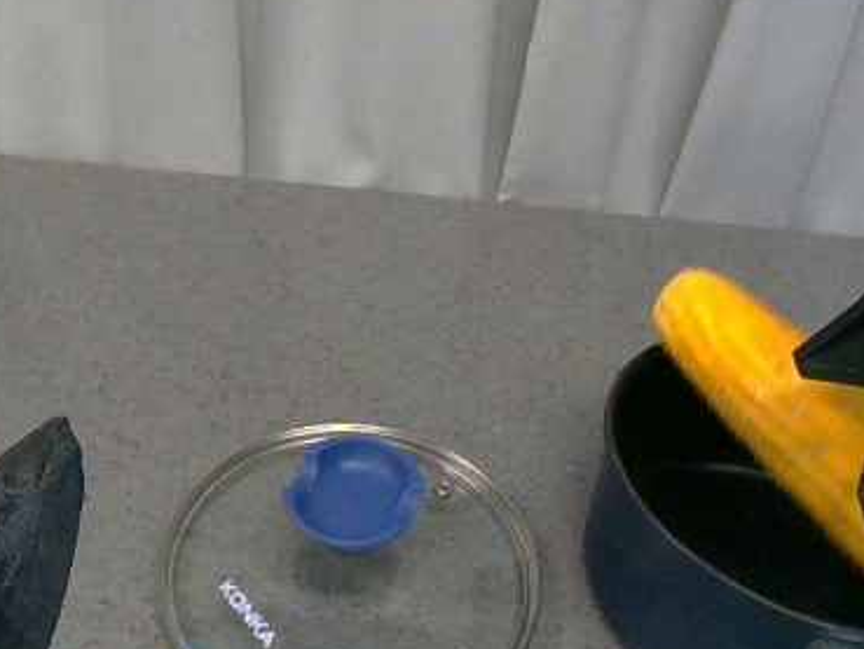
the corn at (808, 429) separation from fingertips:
28.9 cm
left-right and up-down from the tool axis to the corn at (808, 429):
right by 15.0 cm and down by 15.4 cm
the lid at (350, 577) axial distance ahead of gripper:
21.9 cm
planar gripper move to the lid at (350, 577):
left by 2.3 cm and down by 25.9 cm
